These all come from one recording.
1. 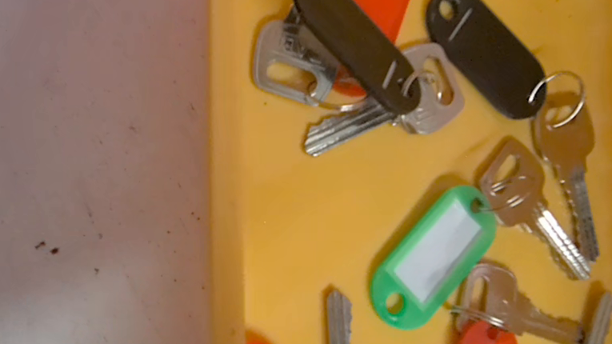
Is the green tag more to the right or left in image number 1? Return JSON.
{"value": "right"}
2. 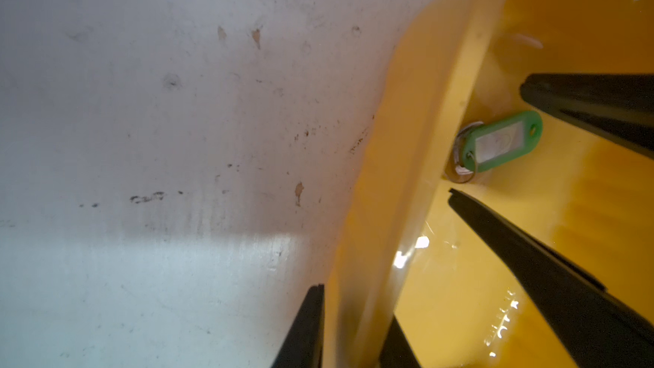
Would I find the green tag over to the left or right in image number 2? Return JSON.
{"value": "right"}
